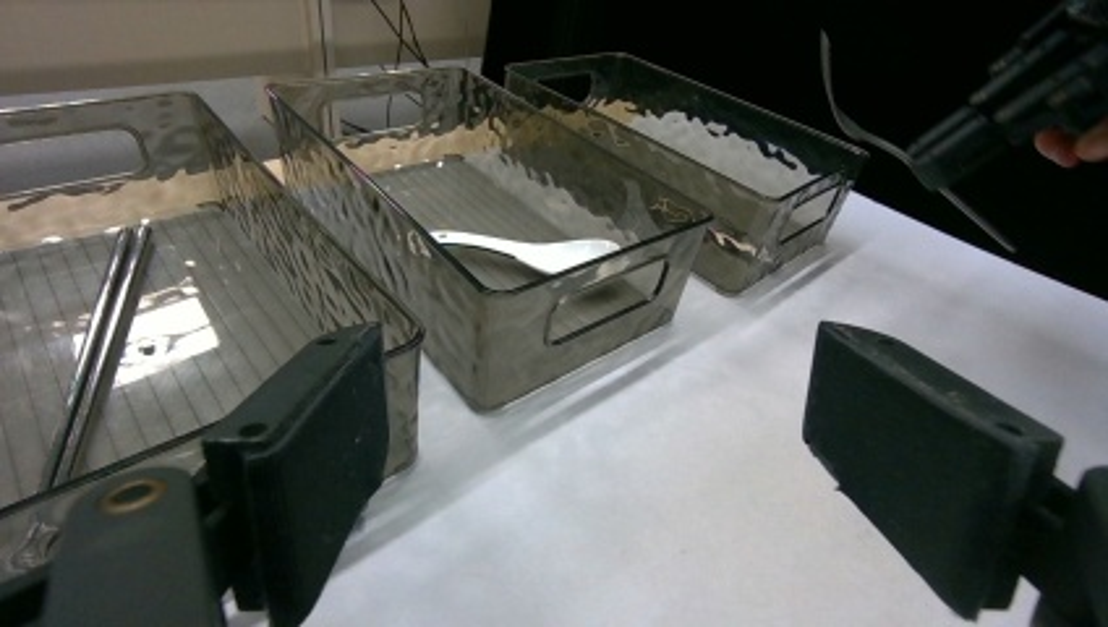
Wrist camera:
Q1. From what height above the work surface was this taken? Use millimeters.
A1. Approx. 218 millimetres.

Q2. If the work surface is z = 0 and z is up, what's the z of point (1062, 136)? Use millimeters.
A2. Approx. 144 millimetres.

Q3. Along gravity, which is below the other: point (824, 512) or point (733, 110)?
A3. Point (824, 512).

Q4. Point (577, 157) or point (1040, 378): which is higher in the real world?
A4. Point (577, 157).

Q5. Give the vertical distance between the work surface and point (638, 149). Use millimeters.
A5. Approx. 67 millimetres.

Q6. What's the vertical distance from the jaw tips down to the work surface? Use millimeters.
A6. Approx. 143 millimetres.

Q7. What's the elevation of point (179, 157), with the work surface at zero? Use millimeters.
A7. Approx. 42 millimetres.

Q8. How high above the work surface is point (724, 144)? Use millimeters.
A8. Approx. 38 millimetres.

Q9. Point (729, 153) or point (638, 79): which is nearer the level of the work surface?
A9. Point (729, 153).

